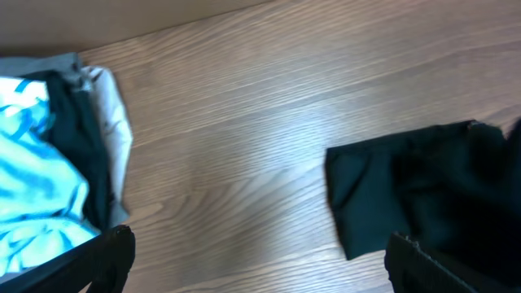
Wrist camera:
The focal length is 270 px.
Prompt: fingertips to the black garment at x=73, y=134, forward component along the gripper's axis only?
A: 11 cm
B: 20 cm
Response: B

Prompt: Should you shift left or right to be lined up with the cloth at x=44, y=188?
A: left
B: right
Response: A

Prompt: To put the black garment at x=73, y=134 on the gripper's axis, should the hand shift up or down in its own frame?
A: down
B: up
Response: A

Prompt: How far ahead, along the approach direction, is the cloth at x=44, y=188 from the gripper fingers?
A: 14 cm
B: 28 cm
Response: A

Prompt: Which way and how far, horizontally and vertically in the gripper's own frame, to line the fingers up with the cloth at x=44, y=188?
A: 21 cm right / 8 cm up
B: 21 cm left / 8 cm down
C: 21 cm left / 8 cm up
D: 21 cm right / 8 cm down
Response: B

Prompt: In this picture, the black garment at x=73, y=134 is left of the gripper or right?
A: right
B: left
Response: B

